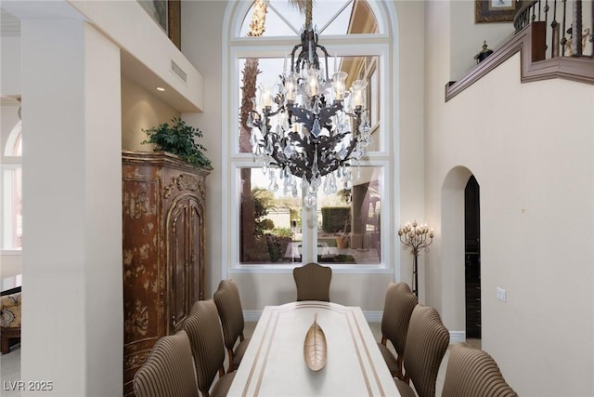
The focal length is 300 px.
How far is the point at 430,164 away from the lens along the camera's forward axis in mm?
4410

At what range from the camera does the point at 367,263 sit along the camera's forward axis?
15.8 feet

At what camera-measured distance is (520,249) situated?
2465mm

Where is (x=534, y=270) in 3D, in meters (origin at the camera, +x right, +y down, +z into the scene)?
(1.82, 0.55, 2.28)

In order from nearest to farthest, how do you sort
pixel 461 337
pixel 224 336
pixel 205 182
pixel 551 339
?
pixel 551 339 < pixel 224 336 < pixel 461 337 < pixel 205 182

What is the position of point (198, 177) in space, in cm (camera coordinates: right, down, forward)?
(-136, -29, 409)

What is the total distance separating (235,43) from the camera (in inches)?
188

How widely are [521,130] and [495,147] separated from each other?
38cm

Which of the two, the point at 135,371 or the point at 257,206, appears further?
the point at 257,206

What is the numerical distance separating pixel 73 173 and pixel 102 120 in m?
0.50

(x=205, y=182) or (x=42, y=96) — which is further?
(x=205, y=182)

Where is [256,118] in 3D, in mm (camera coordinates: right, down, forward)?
(-340, -672, 2500)

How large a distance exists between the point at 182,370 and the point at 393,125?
14.1 feet

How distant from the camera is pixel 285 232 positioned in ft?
16.0

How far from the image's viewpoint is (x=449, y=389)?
161 cm

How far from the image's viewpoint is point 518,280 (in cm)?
248

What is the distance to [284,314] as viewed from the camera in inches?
111

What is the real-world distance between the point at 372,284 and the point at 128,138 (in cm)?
396

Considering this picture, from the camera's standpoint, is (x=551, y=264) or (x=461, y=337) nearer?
(x=551, y=264)

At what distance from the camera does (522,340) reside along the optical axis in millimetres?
2420

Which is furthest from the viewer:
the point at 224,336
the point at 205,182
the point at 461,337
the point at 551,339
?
the point at 205,182

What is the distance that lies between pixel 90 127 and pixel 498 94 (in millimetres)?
3524

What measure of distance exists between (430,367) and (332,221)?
9.94 feet
